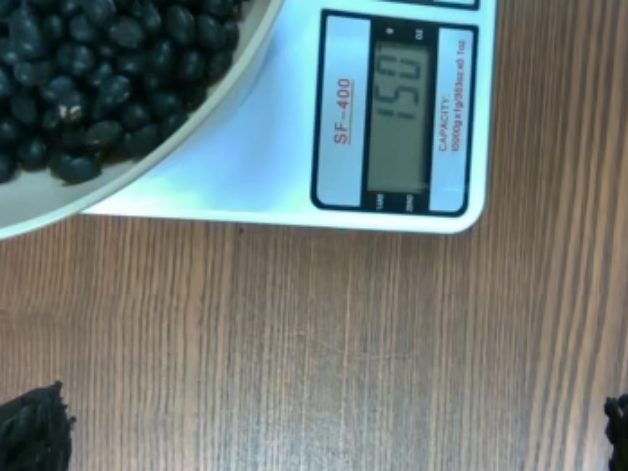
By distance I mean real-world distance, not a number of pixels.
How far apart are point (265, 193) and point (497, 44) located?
0.104 metres

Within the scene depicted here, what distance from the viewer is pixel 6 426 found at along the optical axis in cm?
8.3

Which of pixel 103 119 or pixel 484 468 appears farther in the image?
pixel 484 468

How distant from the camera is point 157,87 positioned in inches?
6.66

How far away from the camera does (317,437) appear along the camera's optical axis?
0.225m

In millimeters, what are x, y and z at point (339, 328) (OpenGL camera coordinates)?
(10, -35, -222)

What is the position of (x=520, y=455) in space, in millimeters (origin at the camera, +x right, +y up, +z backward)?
(80, -85, -223)

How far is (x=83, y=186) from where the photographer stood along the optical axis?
16.9 cm

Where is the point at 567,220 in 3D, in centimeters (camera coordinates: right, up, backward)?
(9.7, 0.6, -21.7)

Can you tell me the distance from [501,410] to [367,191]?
0.101 m

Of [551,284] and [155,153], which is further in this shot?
[551,284]

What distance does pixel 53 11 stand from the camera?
165mm

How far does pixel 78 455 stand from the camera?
0.749 feet

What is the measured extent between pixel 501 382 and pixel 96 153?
0.538ft

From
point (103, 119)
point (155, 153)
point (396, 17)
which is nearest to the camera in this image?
point (155, 153)

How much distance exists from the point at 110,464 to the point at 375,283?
0.398 feet

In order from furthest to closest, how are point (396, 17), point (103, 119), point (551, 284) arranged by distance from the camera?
point (551, 284), point (396, 17), point (103, 119)

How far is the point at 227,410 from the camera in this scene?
0.738 feet

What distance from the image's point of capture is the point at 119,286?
223 millimetres

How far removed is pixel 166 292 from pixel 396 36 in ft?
0.409

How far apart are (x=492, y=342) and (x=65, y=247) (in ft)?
0.539

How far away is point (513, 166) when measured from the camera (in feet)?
0.708

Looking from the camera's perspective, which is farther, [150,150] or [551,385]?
[551,385]
